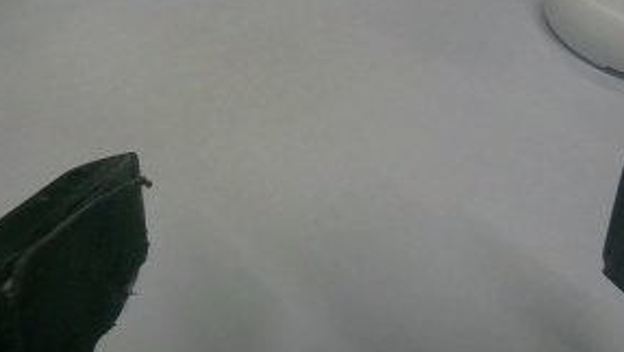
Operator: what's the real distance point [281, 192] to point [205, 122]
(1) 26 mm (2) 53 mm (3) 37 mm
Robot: 2
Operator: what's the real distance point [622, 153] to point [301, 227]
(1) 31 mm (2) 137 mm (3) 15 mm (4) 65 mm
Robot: 2
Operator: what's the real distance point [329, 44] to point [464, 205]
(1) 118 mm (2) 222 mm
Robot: 1
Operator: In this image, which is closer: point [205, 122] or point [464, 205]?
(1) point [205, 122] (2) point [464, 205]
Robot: 2
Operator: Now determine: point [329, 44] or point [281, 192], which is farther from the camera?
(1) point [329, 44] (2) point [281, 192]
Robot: 1
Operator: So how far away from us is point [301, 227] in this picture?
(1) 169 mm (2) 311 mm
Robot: 1
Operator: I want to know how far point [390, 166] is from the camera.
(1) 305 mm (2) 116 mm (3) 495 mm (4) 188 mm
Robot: 4
